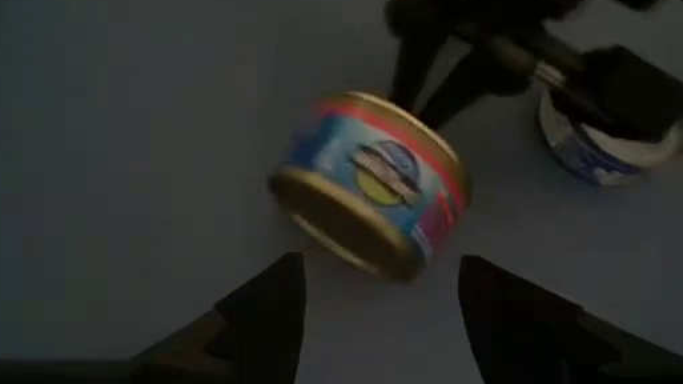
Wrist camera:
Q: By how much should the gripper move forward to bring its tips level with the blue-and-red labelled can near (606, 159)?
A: 0.149 m
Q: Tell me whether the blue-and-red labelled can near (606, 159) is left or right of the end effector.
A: Right
